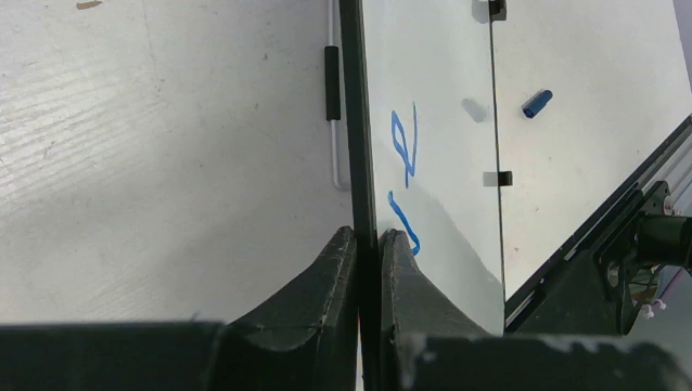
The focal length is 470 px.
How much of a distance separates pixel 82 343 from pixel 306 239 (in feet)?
0.967

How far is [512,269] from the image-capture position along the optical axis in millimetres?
448

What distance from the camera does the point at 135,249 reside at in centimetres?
27.4

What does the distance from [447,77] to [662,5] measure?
1.949ft

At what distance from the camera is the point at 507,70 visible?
437 millimetres

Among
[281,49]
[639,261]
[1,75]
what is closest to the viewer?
[1,75]

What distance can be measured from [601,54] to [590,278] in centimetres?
26.5

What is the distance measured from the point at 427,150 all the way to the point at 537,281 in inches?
13.63

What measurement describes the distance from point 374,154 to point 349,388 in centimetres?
6.4

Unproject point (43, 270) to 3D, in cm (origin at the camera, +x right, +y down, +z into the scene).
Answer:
(-15.3, 3.8, 25.3)

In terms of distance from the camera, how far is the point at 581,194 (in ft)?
1.670

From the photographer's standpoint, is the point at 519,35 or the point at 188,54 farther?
the point at 519,35

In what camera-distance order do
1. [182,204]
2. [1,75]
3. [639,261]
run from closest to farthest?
[1,75] < [182,204] < [639,261]

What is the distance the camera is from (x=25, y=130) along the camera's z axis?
0.815 feet

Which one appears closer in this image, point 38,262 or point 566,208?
point 38,262

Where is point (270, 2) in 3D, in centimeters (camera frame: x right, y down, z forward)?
(-4.9, -12.8, 31.3)

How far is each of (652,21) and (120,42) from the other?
0.647m

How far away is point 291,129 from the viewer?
32.2 cm

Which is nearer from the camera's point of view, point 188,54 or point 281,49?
point 188,54

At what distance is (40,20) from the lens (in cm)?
25.1

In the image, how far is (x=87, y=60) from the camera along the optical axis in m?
0.261

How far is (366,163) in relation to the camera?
133 millimetres

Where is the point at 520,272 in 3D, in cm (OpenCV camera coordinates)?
(17.4, 7.7, 45.4)
